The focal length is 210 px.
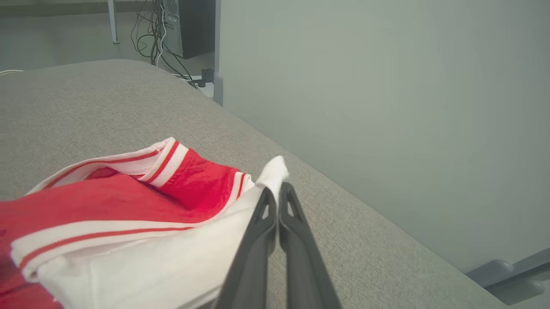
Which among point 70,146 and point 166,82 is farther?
point 166,82

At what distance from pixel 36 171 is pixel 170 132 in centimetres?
14.4

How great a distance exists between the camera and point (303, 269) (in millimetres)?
61

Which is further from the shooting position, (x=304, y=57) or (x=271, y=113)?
(x=271, y=113)

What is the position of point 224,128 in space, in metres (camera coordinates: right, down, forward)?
(-0.082, -0.042, 0.351)

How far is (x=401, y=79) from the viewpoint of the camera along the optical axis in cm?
40.5

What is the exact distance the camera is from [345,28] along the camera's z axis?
1.393ft

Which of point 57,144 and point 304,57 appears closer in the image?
point 57,144

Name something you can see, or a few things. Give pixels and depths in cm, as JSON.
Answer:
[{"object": "dark box", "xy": [196, 25], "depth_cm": 103.2}, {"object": "plain pale wall", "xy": [387, 86], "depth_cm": 42.5}, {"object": "grey floor", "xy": [56, 38], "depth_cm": 100.3}]

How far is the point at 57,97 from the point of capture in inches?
11.76

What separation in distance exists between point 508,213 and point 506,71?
0.26m

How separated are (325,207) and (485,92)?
33.4 cm

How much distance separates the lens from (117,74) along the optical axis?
15.35 inches

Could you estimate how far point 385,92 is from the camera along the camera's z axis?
1.420ft

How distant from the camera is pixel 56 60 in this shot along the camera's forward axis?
96.9 centimetres

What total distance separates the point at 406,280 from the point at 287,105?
46.4 centimetres

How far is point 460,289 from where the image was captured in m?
0.25

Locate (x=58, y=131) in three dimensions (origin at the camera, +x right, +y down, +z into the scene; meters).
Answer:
(-0.266, -0.027, 0.252)
